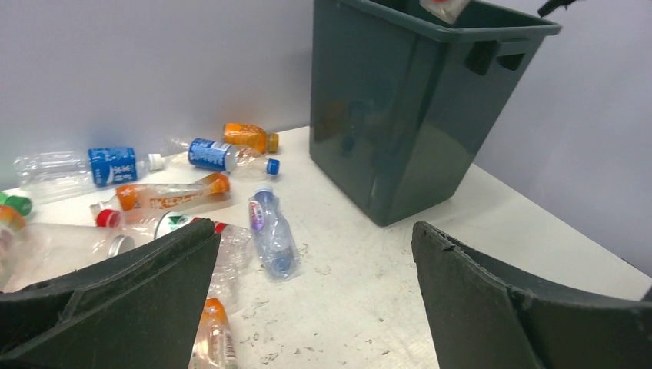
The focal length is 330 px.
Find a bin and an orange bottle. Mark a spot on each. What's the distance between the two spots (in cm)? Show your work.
Bin: pixel (417, 76), depth ≈ 41.1 cm
Orange bottle: pixel (247, 134), depth ≈ 68.6 cm
Gap across the image ≈ 27.5 cm
Depth gap = 68.6 − 41.1 = 27.5 cm
Distance = √(gap across the image² + depth gap²) = √(27.5² + 27.5²) = 38.9 cm
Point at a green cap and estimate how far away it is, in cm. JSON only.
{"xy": [19, 203], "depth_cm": 49.5}
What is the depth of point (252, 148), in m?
0.671
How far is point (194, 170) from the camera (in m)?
0.658
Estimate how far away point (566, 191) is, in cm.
71.1
